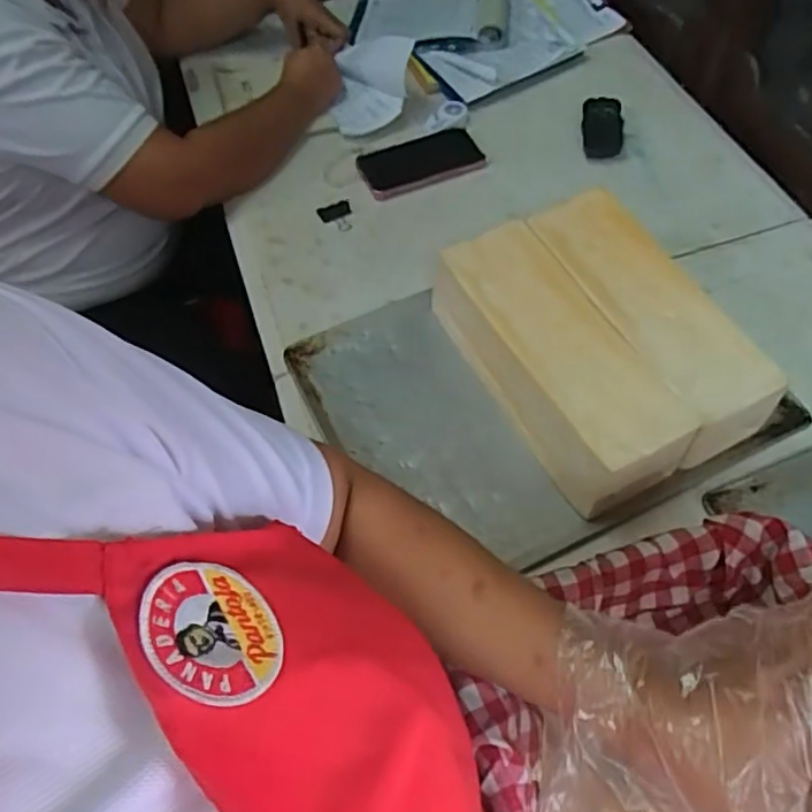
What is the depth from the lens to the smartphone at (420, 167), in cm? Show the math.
Opposite edges: (363, 179), (477, 145)
True size across the view ≈ 16.0 cm
Apparent size = √((477 - 363)² + (179 - 145)²) = 119 px
Focal length ≈ 680 px
Distance from the camera = focal length · true size / apparent size = 680 · 16.0 / 119 = 91.4 cm
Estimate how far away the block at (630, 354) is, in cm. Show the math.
Opposite edges: (511, 220), (690, 469)
True size across the view ≈ 30.9 cm
Apparent size = √((690 - 511)² + (469 - 220)²) = 307 px
Distance from the camera = focal length · true size / apparent size = 680 · 30.9 / 307 = 68.4 cm
